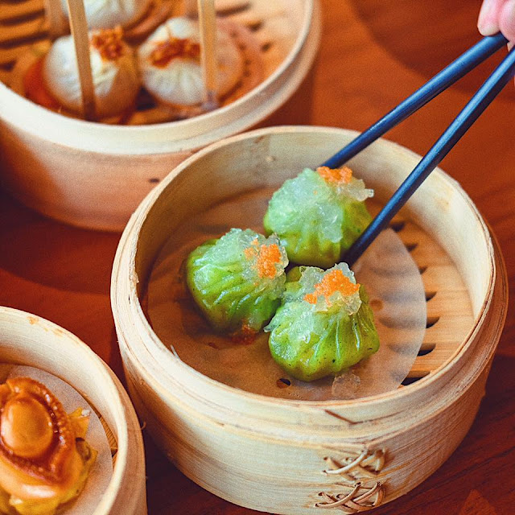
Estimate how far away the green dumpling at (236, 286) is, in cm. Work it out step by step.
Endpoints: (235, 228), (235, 332)
True span ~ 4.1 cm
Span in the image = 332 - 228 = 104 px
Focal length ~ 1310 px
Depth = focal length * true span / span in the image = 1310 * 4.1 / 104 = 51.6 cm
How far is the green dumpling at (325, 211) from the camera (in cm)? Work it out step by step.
Endpoints: (263, 217), (371, 217)
True span ~ 4.4 cm
Span in the image = 371 - 263 = 108 px
Depth = focal length * true span / span in the image = 1310 * 4.4 / 108 = 53.4 cm
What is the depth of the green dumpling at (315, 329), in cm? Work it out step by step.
Endpoints: (311, 266), (311, 381)
True span ~ 4.4 cm
Span in the image = 381 - 266 = 115 px
Depth = focal length * true span / span in the image = 1310 * 4.4 / 115 = 50.1 cm
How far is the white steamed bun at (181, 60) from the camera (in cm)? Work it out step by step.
Endpoints: (138, 62), (243, 62)
True span ~ 5.0 cm
Span in the image = 243 - 138 = 105 px
Depth = focal length * true span / span in the image = 1310 * 5.0 / 105 = 62.4 cm
